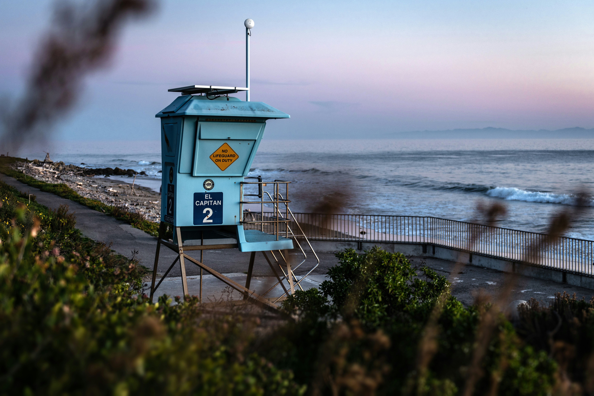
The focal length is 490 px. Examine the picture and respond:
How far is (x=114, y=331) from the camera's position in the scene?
11.1ft

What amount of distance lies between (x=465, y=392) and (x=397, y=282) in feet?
15.2

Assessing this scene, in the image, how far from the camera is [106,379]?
2.40 m

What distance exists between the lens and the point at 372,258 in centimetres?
769

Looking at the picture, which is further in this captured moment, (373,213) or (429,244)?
(373,213)

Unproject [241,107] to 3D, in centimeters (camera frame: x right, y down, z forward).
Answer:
(-107, -175, 939)

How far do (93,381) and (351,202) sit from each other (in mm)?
2590

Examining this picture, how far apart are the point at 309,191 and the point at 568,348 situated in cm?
343

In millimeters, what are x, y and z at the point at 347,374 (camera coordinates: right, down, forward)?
(319, 1124, 3094)

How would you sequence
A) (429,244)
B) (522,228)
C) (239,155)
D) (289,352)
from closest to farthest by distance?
(289,352) < (239,155) < (429,244) < (522,228)

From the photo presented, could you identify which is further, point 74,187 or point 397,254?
point 74,187

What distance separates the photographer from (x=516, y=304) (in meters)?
8.87

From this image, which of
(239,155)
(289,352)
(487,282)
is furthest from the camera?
(487,282)

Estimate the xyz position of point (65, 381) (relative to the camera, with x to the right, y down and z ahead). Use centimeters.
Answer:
(-120, 95, 253)

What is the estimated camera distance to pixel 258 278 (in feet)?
48.0

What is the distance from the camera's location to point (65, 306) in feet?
10.8

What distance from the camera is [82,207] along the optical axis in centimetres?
2616

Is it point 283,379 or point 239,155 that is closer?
point 283,379

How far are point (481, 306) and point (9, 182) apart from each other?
35.3 m

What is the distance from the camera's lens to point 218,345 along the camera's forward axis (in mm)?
3918

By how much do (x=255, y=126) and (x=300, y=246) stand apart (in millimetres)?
6004

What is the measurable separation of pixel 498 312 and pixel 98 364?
348cm

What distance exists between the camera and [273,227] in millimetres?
10867
